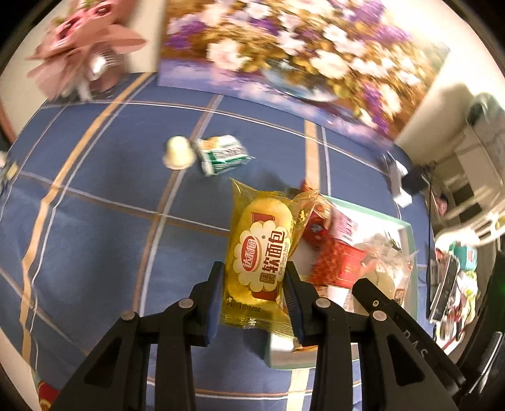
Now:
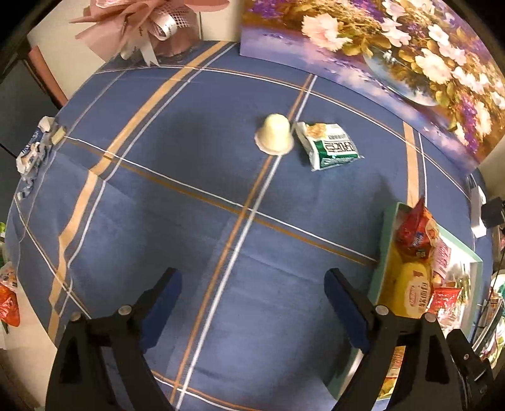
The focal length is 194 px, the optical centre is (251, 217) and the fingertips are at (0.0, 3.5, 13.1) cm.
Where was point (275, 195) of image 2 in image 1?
[181, 200]
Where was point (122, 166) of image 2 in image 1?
[67, 193]
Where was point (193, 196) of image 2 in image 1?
[120, 211]
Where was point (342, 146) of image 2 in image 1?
[232, 152]
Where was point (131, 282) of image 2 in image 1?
[83, 288]
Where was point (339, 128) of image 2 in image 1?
[231, 138]
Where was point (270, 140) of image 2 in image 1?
[173, 158]
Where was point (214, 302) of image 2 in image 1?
[143, 291]
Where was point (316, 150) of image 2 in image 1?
[208, 159]
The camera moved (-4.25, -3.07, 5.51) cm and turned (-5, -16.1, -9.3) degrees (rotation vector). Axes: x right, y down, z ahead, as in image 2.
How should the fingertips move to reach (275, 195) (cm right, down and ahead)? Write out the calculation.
Match in image 1: (181, 200)
Lens distortion: too large to triangulate
Depth ≈ 20.7 cm
Right of the camera = (x − centre x) × depth ÷ focal length = (275 − 251) × 20.7 ÷ 194 = 2.6 cm
Down from the camera = (y − centre y) × depth ÷ focal length = (195 − 217) × 20.7 ÷ 194 = -2.3 cm
From the fingertips = (right, down, depth) − fingertips = (2.6, -2.3, 20.7) − (0.0, 3.5, 13.1) = (2.6, -5.8, 7.6) cm
Is that point where the fingertips would close? no
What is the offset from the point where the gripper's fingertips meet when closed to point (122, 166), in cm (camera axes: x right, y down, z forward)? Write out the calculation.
Match in image 1: (67, 193)
Lens distortion: too large to triangulate
Depth ≈ 21.7 cm
Right of the camera ≈ -17.7 cm
Down from the camera ≈ -7.0 cm
From the fingertips = (right, down, depth) − fingertips = (-17.7, -7.0, 21.7) − (0.0, 3.5, 13.1) = (-17.7, -10.5, 8.6) cm
Is that point where the fingertips would close? no
